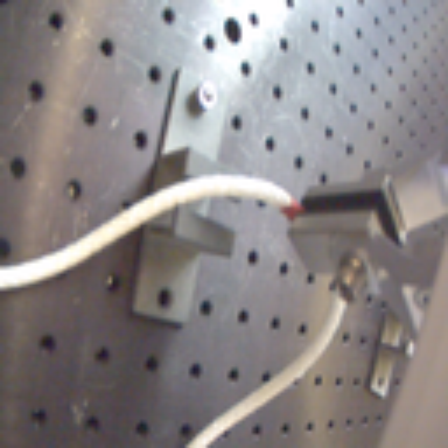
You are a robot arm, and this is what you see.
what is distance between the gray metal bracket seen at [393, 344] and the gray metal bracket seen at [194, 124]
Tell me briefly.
The distance is about 21.2 centimetres.
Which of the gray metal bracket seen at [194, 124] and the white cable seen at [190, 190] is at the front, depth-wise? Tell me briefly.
The white cable, by the look of it.
